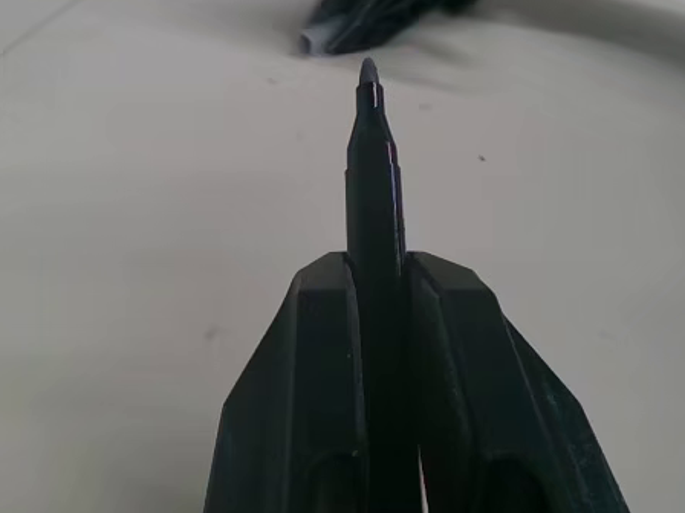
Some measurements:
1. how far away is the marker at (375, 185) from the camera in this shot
around 94 mm
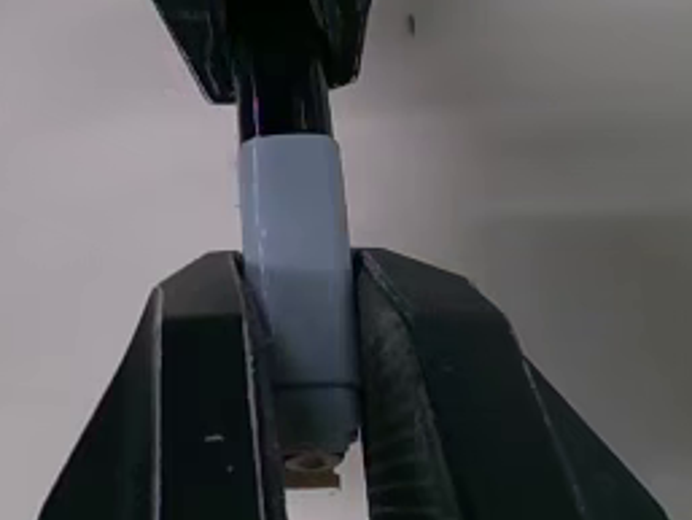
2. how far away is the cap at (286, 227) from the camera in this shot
around 96 mm
